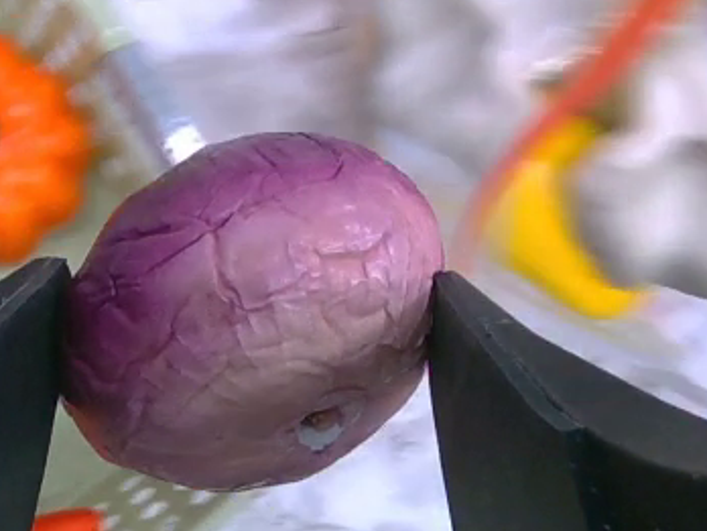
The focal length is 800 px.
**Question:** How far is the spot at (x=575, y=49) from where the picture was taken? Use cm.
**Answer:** Approx. 24.3 cm

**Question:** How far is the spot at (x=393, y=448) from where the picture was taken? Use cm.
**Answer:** Approx. 38.5 cm

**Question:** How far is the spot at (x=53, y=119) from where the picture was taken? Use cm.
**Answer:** Approx. 25.7 cm

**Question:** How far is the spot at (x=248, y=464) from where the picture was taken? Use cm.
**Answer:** Approx. 12.6 cm

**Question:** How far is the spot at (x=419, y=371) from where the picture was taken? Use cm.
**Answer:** Approx. 13.6 cm

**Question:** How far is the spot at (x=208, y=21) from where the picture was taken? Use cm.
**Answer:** Approx. 33.8 cm

